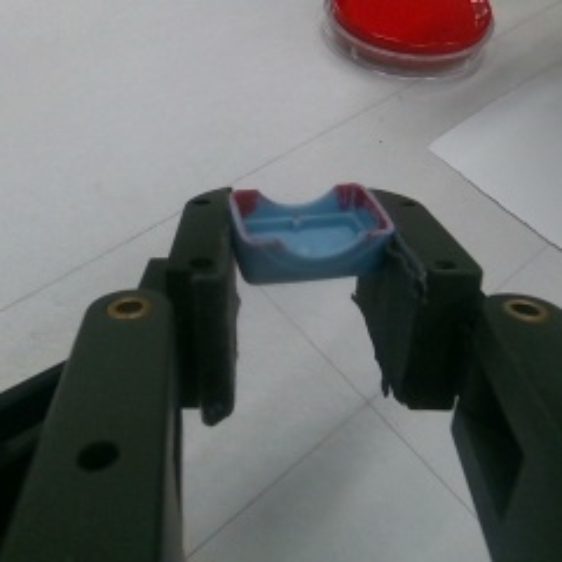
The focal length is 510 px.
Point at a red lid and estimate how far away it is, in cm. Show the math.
Pixel: (403, 26)
Edge pixels: (345, 28), (488, 28)
Span in pixels = 488 − 345 = 143 px
True span ≈ 6.6 cm
Distance = focal length × true span ÷ span in pixels = 510 × 6.6 ÷ 143 = 23.5 cm
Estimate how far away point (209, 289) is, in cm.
8.2
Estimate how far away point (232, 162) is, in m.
0.195
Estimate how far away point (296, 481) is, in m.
0.130
